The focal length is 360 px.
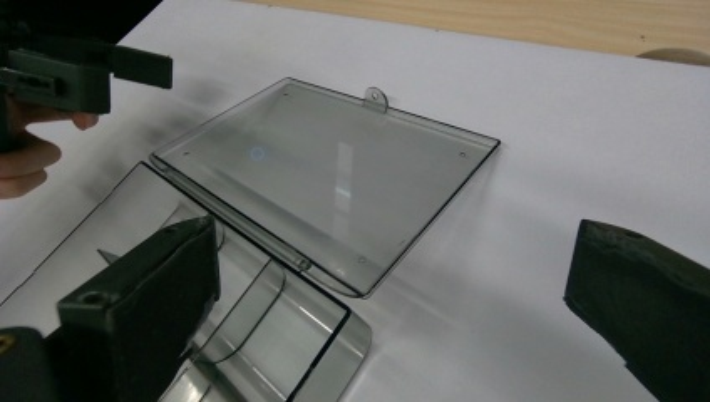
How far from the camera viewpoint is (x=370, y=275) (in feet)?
0.630

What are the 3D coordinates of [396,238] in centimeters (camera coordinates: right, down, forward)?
(2.3, 2.0, 19.8)

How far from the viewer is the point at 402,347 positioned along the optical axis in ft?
0.554

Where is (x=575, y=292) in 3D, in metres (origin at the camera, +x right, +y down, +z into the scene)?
(0.052, 0.021, 0.085)

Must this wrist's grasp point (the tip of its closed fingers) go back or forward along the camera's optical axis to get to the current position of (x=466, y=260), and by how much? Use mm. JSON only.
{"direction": "forward", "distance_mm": 68}

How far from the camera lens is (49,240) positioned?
0.973 ft

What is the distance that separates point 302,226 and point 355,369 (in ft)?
0.289

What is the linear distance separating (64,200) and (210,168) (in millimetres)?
154

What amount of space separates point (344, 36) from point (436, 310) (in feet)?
0.794

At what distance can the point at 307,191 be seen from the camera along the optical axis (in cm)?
23.5

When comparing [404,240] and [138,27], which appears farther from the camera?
[138,27]

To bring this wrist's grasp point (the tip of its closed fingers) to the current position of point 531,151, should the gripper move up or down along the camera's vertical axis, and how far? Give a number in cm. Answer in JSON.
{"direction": "up", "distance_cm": 3.6}

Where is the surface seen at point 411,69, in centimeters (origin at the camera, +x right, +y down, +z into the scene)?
(4.2, -9.6, 26.3)

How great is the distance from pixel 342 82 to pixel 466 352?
207 mm

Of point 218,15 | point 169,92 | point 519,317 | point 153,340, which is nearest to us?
point 153,340

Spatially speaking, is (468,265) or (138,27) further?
(138,27)

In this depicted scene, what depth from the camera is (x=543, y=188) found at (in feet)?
0.611

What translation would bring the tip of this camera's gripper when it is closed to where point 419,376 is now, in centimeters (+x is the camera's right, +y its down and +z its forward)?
(2.0, 6.9, 4.9)

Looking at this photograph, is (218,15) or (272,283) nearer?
(272,283)

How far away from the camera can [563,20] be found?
0.882 ft

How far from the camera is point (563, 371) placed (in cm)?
14.5

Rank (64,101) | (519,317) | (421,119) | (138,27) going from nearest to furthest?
(519,317), (64,101), (421,119), (138,27)

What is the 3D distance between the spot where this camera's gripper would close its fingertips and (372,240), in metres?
0.091

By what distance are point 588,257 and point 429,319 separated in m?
0.103

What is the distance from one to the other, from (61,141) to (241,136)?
0.771ft

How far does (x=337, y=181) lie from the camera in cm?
23.2

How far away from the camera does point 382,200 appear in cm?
21.4
